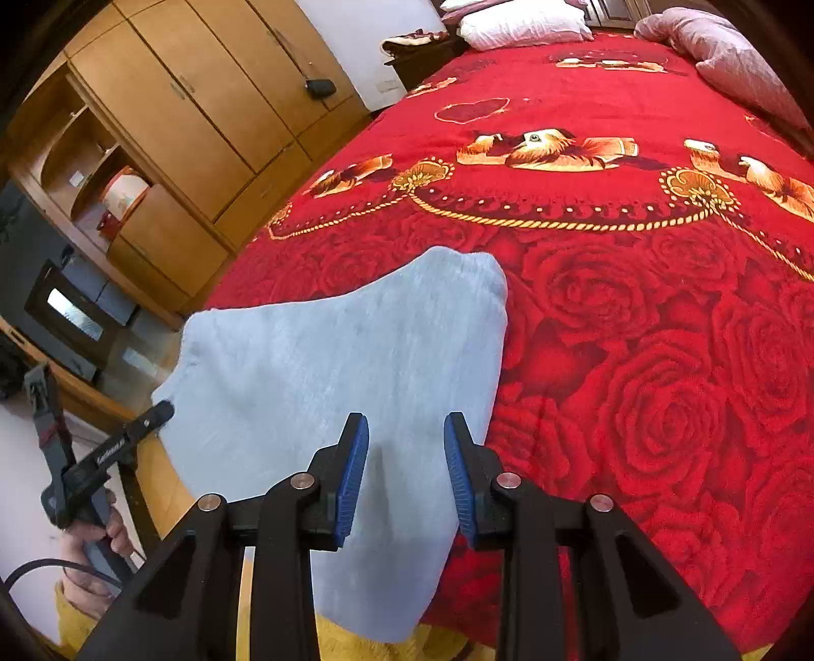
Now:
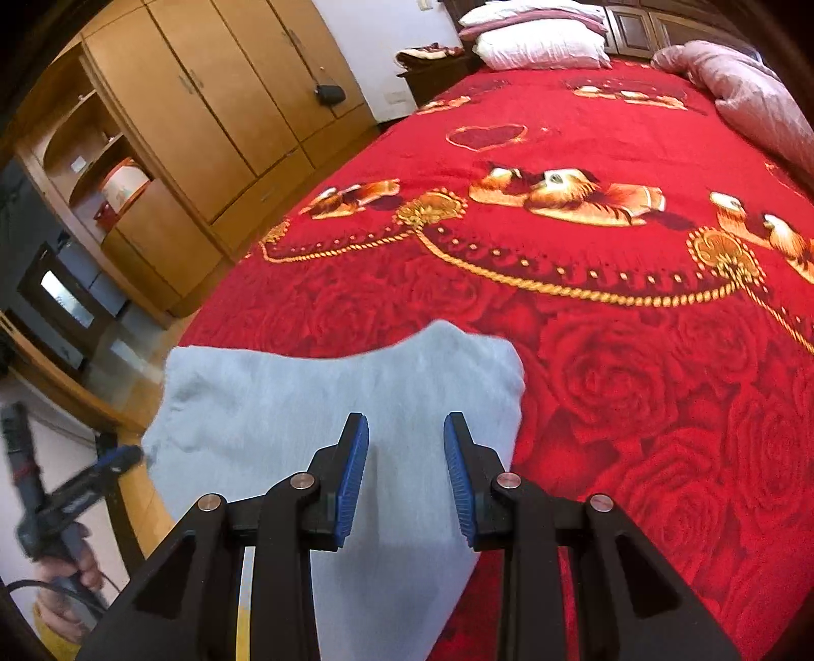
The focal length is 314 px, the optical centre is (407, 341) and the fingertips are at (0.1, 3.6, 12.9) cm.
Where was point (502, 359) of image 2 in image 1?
[485, 266]
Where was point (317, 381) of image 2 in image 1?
[327, 314]
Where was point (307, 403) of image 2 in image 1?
[319, 333]
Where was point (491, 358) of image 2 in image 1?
[475, 264]
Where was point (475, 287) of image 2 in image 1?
[464, 231]
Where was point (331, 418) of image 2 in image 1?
[340, 340]
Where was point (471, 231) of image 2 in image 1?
[459, 188]
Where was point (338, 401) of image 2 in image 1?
[346, 326]
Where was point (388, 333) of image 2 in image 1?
[389, 271]
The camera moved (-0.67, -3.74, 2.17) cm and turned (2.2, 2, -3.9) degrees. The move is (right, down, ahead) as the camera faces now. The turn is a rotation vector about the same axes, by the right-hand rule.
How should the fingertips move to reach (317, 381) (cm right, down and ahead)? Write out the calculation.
Match in image 1: (327, 314)
Lens distortion: small
With the camera's turn undone = (327, 314) rotated by (-2.2, -2, 3.9) degrees = (317, 320)
Parallax in y = 320 - 381 = -61 px
Pixels from centre = 320 - 341 = -21 px
Depth = (focal length · move down - pixels from centre · move ahead) / parallax = (314 · (-3.74) - (-21) · 2.17) / (-61) = (-1174.36 - (-45.57)) / (-61) = -1128.79 / (-61) = 18.5 cm
Right of the camera ≈ -5.5 cm
Down from the camera ≈ 2.4 cm
From the fingertips = (right, down, depth) - fingertips = (-5.5, 2.4, 18.5) - (0.1, 3.6, 12.9) = (-5.6, -1.2, 5.6) cm
Between the fingers? no
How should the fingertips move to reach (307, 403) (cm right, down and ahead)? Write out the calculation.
Match in image 1: (319, 333)
Lens distortion: small
With the camera's turn undone = (319, 333) rotated by (-2.2, -2, 3.9) degrees = (307, 339)
Parallax in y = 339 - 403 = -64 px
Pixels from centre = 339 - 341 = -2 px
Depth = (focal length · move down - pixels from centre · move ahead) / parallax = (314 · (-3.74) - (-2) · 2.17) / (-64) = (-1174.36 - (-4.34)) / (-64) = -1170.02 / (-64) = 18.3 cm
Right of the camera ≈ -6.1 cm
Down from the camera ≈ 3.8 cm
From the fingertips = (right, down, depth) - fingertips = (-6.1, 3.8, 18.3) - (0.1, 3.6, 12.9) = (-6.2, 0.2, 5.4) cm
Between the fingers? no
